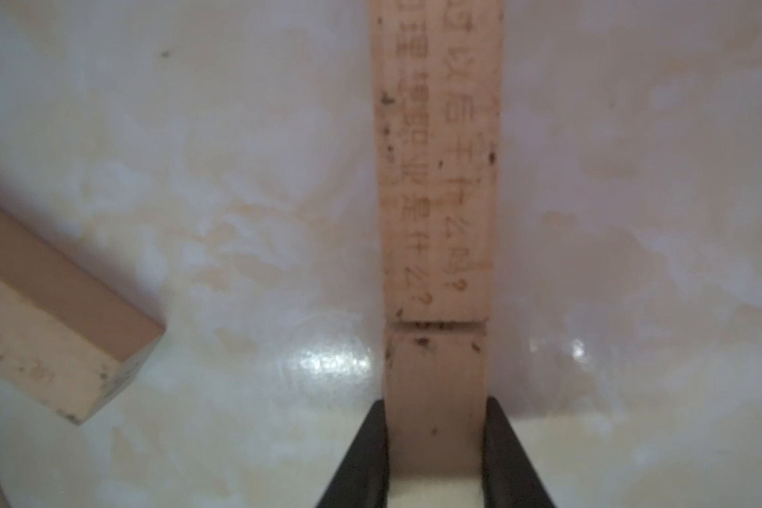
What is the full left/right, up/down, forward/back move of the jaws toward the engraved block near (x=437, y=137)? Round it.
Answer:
right: 0 cm / up: 7 cm / forward: 0 cm
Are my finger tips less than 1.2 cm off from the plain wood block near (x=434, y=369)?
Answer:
no
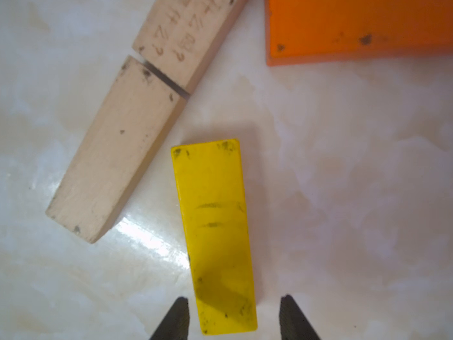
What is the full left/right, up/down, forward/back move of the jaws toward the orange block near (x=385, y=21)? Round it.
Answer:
right: 6 cm / up: 10 cm / forward: 4 cm
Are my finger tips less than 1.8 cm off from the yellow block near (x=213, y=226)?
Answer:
no
